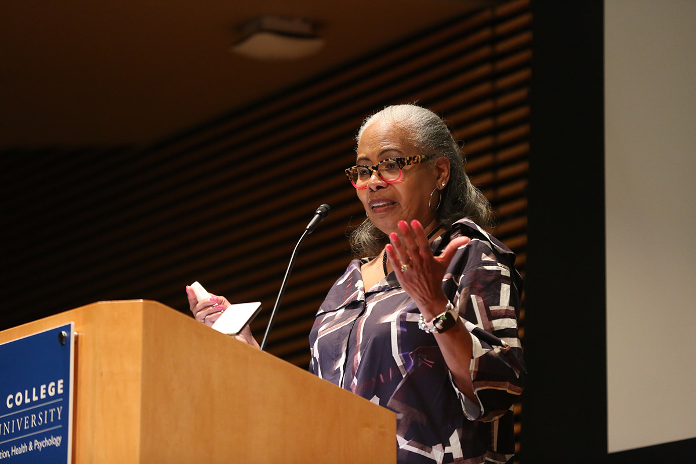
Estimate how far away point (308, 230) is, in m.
4.277
